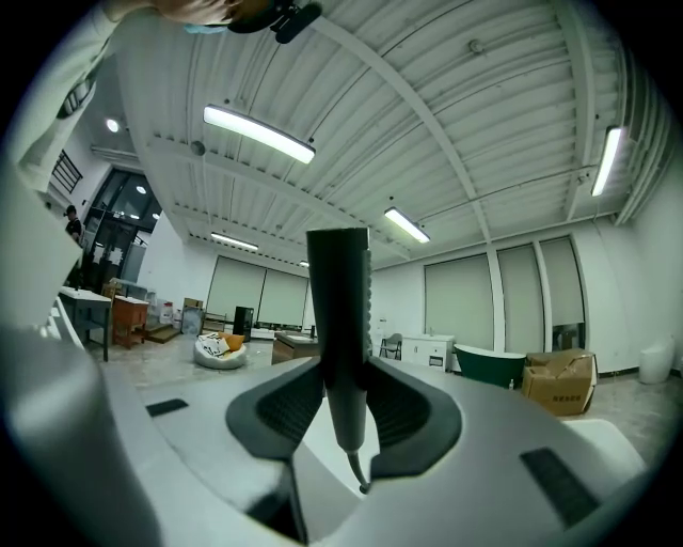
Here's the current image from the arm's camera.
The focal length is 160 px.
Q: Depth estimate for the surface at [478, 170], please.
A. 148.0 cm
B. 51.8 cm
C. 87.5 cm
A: A
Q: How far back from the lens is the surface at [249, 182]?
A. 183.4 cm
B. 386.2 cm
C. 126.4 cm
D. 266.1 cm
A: A
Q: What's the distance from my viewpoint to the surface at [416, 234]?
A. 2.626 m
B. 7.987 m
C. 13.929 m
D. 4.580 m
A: A
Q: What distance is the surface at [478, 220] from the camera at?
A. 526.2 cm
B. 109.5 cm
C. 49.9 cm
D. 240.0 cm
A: D
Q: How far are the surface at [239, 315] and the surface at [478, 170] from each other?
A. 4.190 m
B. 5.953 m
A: B
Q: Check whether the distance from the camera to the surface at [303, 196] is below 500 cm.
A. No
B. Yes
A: B
